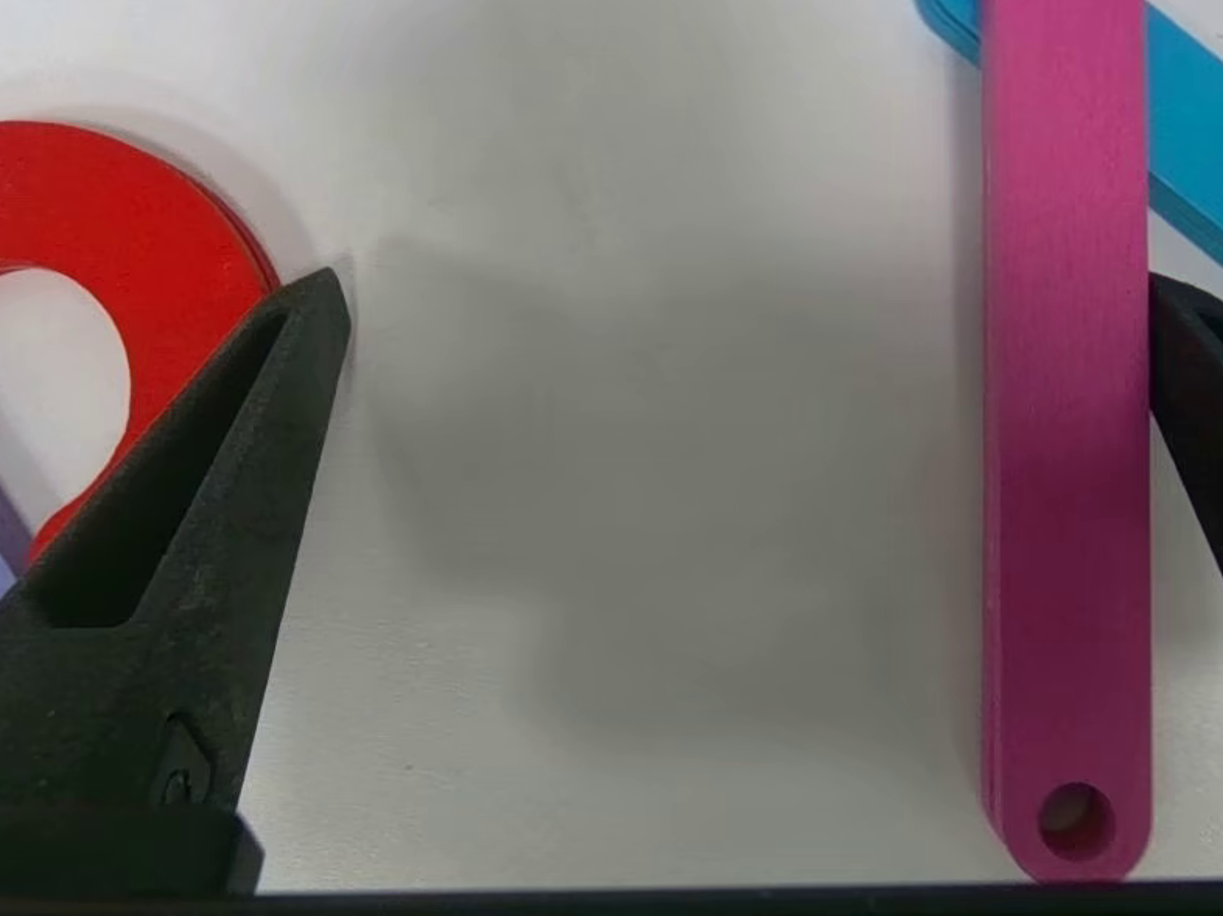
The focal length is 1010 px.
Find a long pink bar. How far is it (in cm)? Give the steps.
Pixel: (1068, 755)
Endpoints: (985, 344), (1147, 343)
Size in the image = √((1147 - 985)² + (344 - 343)²) = 162 px
Physical size ≈ 1.8 cm
Depth = focal length × physical size / size in the image = 1010 × 1.8 / 162 = 11.2 cm
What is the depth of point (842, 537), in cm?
12.8
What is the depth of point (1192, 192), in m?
0.13
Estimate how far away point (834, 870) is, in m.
0.12
